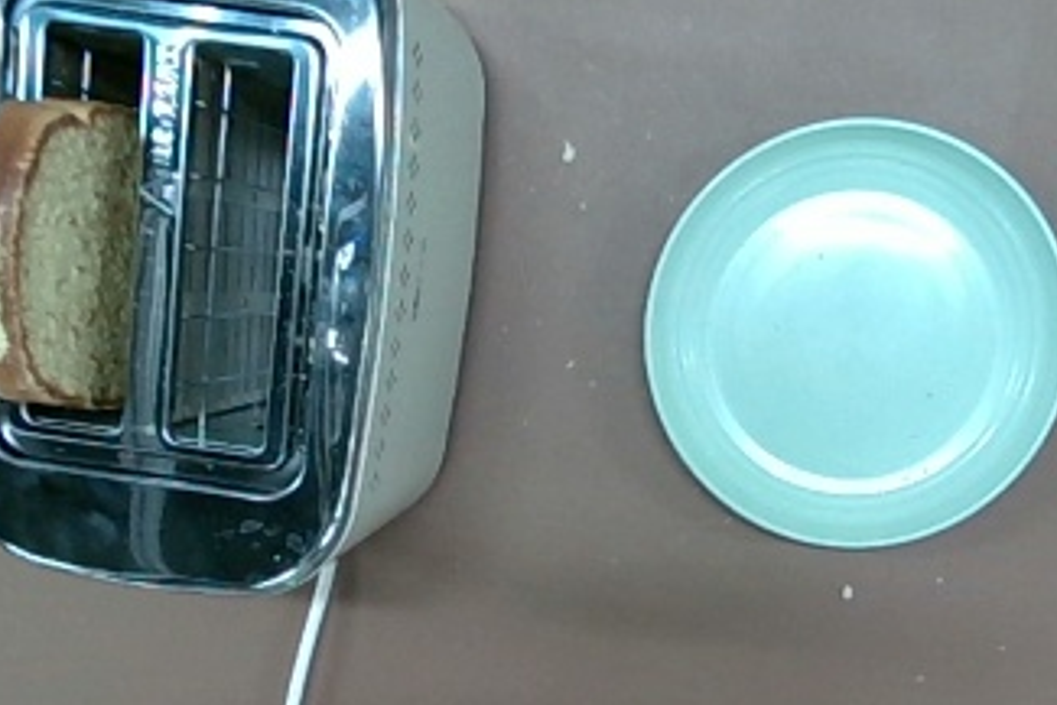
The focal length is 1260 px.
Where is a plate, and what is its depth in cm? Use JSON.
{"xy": [860, 300], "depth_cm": 59.9}
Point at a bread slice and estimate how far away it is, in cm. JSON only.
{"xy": [50, 229], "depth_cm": 41.1}
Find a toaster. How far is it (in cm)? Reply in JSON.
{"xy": [297, 82], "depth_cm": 42.2}
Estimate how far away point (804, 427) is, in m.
0.612
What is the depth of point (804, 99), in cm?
58.9
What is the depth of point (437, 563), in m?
0.639
